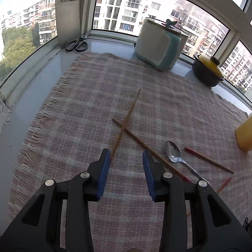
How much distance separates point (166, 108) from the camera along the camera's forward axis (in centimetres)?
27.7

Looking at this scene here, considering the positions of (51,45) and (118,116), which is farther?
(51,45)

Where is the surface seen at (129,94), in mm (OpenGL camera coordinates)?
(8, 73, -272)

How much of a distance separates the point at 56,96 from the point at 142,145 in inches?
8.12

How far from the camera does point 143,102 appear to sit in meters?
0.269

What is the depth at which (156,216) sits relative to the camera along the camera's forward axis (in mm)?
156

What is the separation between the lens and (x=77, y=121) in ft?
0.692

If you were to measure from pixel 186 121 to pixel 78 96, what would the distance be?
26.6cm

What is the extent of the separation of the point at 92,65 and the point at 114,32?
29.2 centimetres

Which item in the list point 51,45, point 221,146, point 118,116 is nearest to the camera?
point 118,116

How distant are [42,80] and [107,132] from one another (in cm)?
23.2

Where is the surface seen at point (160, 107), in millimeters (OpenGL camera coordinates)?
(83, 43, -274)

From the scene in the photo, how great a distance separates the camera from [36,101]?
211 mm

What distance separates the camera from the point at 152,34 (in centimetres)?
27.9

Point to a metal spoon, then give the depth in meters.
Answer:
[172, 152], 0.217 meters

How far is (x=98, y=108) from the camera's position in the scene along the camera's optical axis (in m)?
0.235

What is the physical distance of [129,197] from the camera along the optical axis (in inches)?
6.56

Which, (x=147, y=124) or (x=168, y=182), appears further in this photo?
(x=147, y=124)
